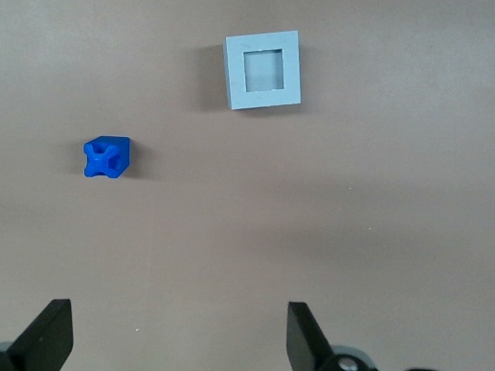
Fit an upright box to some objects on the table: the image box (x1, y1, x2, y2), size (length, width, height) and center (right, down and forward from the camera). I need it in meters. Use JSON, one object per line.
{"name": "blue plastic block", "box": [83, 136, 130, 178], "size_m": [0.049, 0.046, 0.090], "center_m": [-0.194, -0.043, 0.503]}

